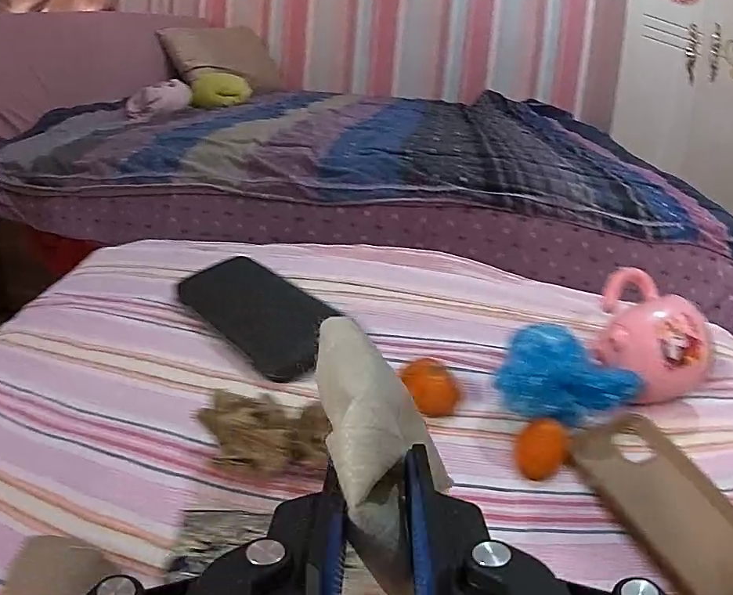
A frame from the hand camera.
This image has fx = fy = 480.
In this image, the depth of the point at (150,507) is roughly twenty-two centimetres.
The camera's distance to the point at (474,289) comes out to forty-two centimetres.
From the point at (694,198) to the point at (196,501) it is one hundred eighteen centimetres.
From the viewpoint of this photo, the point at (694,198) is ninety-four centimetres away.
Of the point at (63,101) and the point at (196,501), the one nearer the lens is the point at (196,501).
